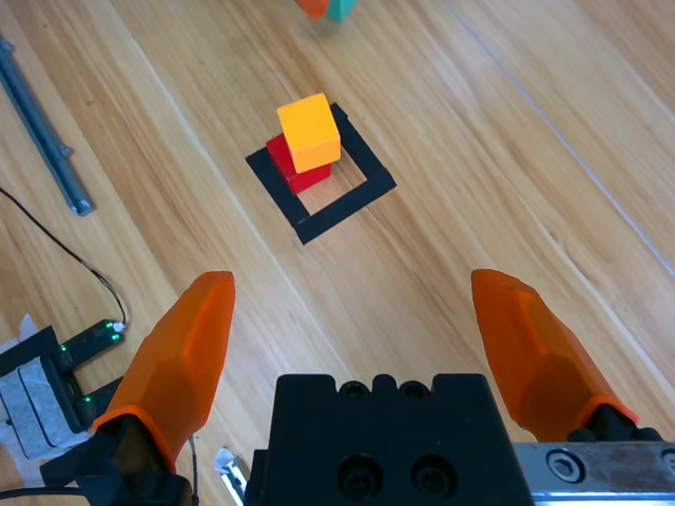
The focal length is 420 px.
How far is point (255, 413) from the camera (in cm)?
34.8
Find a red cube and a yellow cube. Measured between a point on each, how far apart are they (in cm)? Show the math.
Red cube: at (301, 181), depth ≈ 36.7 cm
Yellow cube: at (308, 121), depth ≈ 30.7 cm
Difference in the image plane ≈ 3.5 cm
Depth difference = 36.7 - 30.7 = 6.0 cm
Total distance = √(difference in the image plane² + depth difference²) = √(3.5² + 6.0²) = 6.9 cm
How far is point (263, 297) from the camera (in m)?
0.37
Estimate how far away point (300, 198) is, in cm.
38.1
